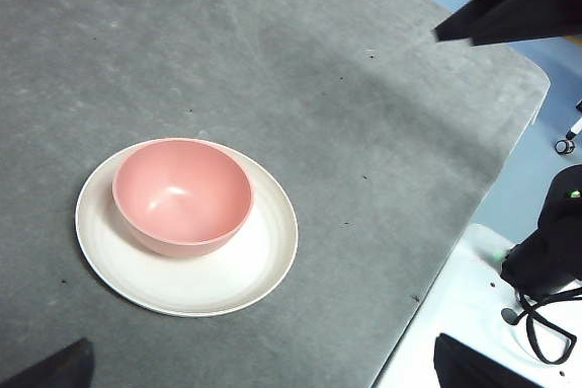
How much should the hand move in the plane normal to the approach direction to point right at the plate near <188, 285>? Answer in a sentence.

It's 6.9 cm left and 10.9 cm down in the gripper's frame.

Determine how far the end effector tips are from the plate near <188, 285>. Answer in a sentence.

The distance from the fingertips to the plate near <188, 285> is 29.1 cm.

